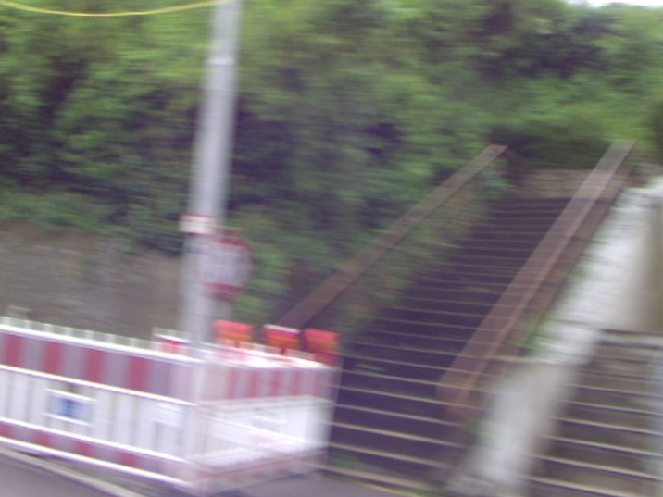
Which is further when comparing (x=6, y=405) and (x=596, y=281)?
(x=596, y=281)

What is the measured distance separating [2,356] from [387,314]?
5918 mm

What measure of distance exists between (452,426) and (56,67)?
22.3 feet

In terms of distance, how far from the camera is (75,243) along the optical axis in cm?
1122

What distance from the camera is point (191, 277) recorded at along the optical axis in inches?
392

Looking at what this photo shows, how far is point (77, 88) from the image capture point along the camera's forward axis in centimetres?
1175

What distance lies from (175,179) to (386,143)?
3.90 meters

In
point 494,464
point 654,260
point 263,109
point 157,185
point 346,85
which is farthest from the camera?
point 654,260

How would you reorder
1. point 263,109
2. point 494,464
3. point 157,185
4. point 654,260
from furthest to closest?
1. point 654,260
2. point 157,185
3. point 263,109
4. point 494,464

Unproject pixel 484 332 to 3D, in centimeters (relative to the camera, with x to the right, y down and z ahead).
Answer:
(182, 98, 1112)

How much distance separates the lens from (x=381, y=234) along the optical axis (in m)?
13.1

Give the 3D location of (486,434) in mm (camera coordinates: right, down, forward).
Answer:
(1450, 1690, 8711)

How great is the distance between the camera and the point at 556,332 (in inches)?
427

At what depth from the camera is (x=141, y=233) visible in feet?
35.5

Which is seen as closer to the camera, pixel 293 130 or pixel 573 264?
pixel 293 130

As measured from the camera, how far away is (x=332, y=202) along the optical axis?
11585 millimetres

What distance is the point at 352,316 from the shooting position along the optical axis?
37.9 ft

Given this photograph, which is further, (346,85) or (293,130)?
(346,85)

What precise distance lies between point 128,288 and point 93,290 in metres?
0.54

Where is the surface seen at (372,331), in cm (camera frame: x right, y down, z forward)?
(50, 100, 1143)

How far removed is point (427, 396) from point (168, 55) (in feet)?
15.5

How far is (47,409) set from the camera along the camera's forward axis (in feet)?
29.4

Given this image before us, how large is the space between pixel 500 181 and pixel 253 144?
7516 millimetres
